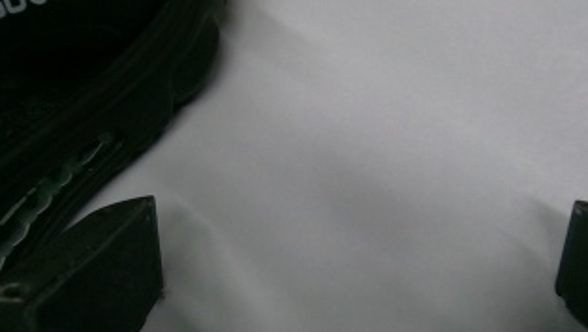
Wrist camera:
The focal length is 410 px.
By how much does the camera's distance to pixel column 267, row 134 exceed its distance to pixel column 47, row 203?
2.5 centimetres
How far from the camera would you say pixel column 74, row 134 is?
9.2 centimetres
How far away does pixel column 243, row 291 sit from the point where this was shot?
9.6 centimetres
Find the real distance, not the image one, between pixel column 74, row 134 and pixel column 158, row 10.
3.6 centimetres
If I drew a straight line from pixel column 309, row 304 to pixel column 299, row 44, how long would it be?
8.2 centimetres
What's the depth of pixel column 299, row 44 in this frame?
13.4 centimetres
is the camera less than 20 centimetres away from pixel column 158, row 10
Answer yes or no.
Yes
